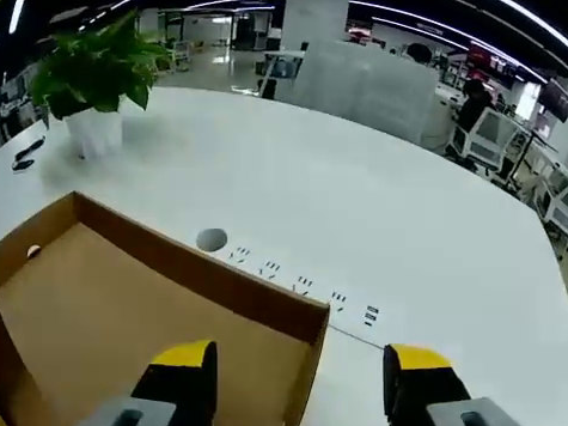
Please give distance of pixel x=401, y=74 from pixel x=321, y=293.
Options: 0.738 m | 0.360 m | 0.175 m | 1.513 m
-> 0.738 m
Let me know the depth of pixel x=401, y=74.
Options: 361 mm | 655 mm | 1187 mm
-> 655 mm
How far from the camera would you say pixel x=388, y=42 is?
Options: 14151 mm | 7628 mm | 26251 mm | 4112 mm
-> 4112 mm
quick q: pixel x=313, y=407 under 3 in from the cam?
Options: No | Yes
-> No
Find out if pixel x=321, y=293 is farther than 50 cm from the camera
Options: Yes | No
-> No
